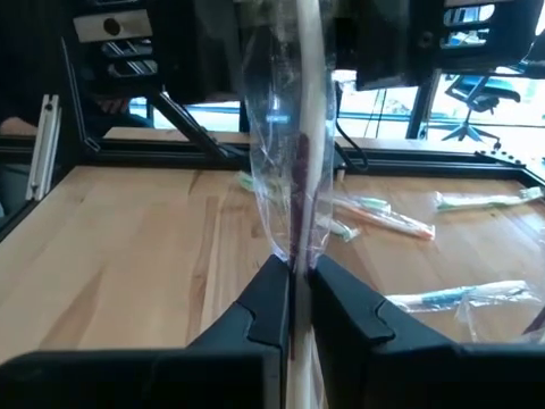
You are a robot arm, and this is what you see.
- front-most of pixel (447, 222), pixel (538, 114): pixel (447, 222)
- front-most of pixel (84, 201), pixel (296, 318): pixel (296, 318)
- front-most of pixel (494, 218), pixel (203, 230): pixel (203, 230)
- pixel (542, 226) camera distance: 485 millimeters
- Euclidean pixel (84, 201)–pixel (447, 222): 467 millimeters
